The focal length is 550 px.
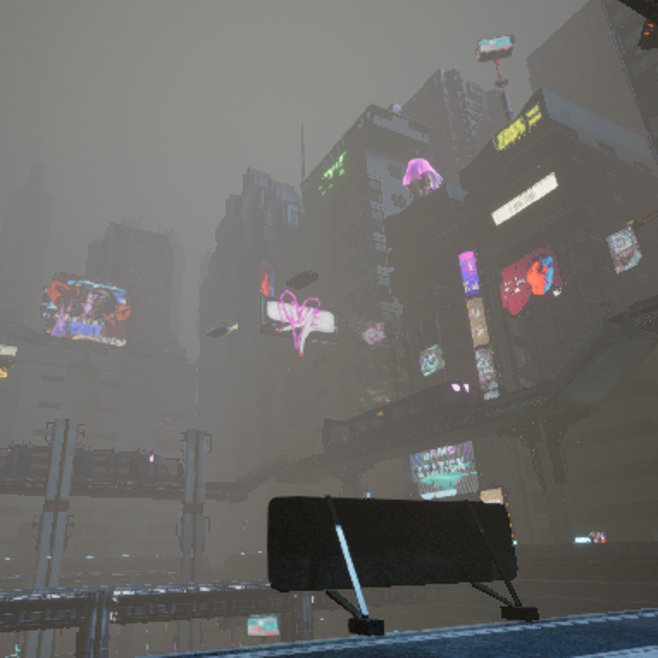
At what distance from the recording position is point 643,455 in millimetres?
44365

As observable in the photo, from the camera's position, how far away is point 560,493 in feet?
139

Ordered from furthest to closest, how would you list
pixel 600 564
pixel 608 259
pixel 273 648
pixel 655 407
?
pixel 608 259
pixel 655 407
pixel 600 564
pixel 273 648

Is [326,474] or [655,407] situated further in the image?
[326,474]

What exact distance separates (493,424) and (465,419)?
214 cm

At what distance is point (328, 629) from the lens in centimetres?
5669

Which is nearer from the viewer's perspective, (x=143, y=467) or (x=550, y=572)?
(x=550, y=572)

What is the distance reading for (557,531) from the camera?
4057 centimetres

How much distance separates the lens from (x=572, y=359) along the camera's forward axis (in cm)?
3961

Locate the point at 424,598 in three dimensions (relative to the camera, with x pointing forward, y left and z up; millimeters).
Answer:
(42952, -7045, -20574)

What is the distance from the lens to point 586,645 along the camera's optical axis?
10.2 m

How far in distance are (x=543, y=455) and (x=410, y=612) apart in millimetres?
17670

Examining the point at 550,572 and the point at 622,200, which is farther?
the point at 622,200

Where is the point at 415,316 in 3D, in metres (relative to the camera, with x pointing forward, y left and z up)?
(70.99, -10.58, 1.57)

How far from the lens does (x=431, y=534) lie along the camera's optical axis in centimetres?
1494

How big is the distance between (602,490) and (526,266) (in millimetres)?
20595

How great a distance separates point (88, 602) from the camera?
1199 inches

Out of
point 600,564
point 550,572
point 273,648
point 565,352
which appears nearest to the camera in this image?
point 273,648

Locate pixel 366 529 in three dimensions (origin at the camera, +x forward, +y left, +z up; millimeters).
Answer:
(13919, -854, -5019)

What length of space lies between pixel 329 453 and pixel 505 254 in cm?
2837

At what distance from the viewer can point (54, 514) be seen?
50765 millimetres

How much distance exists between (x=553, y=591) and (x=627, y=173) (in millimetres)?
44684

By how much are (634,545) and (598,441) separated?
52.3 ft
